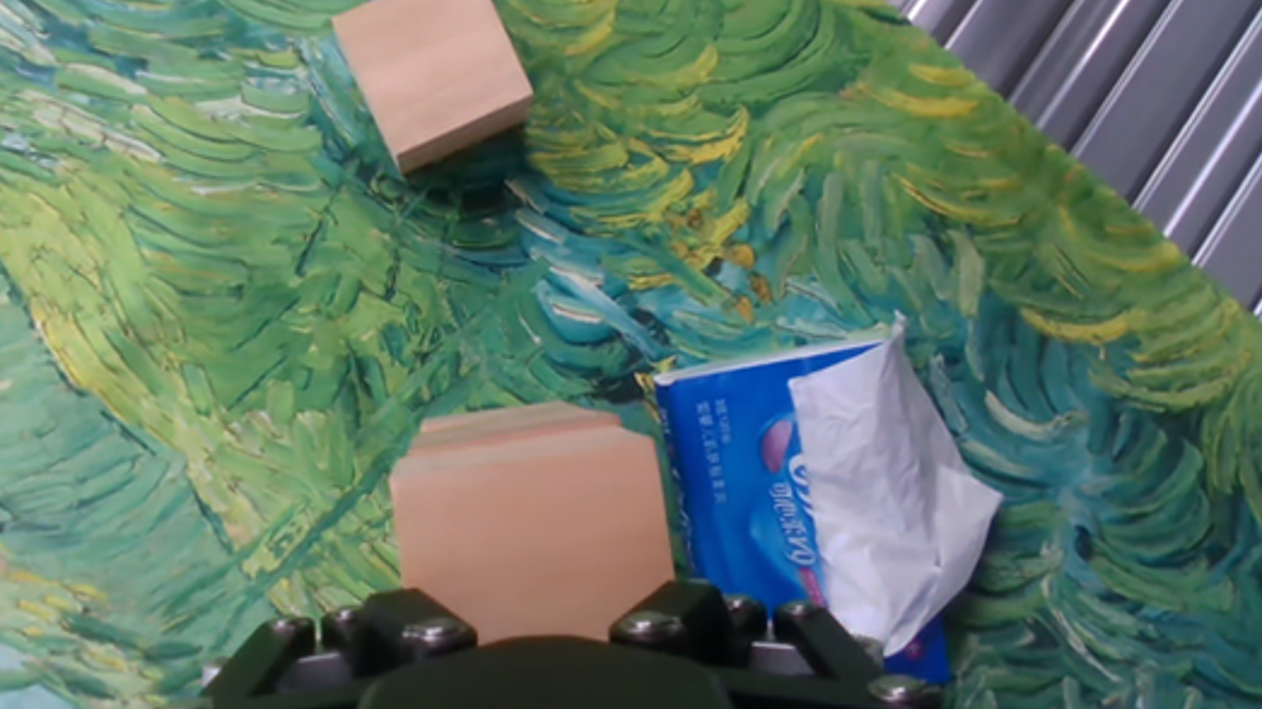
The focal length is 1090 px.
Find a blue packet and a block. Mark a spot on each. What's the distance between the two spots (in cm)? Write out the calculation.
Blue packet: pixel (725, 401), depth ~ 44.3 cm
Block: pixel (423, 39), depth ~ 42.6 cm
Difference in the image plane ~ 18.7 cm
Depth difference = 44.3 - 42.6 = 1.7 cm
Total distance = sqrt(difference in the image plane**2 + depth difference**2) = sqrt(18.7**2 + 1.7**2) = 18.8 cm
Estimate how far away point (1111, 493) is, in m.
0.505
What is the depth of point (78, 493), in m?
0.455
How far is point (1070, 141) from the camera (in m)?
0.516
